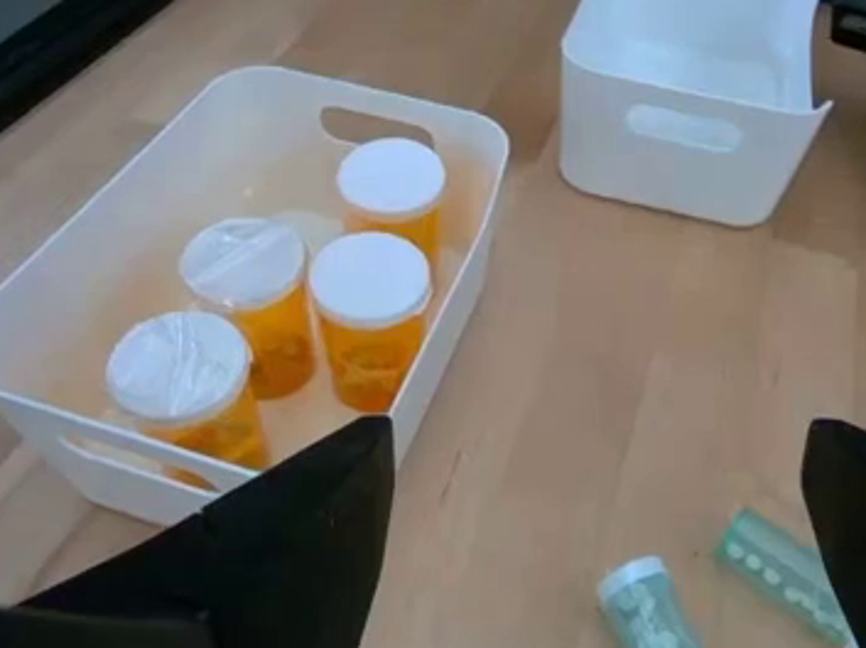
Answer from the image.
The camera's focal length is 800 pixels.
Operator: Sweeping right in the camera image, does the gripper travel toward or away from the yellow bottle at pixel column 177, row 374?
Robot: away from
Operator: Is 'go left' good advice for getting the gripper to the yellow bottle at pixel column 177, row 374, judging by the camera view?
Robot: yes
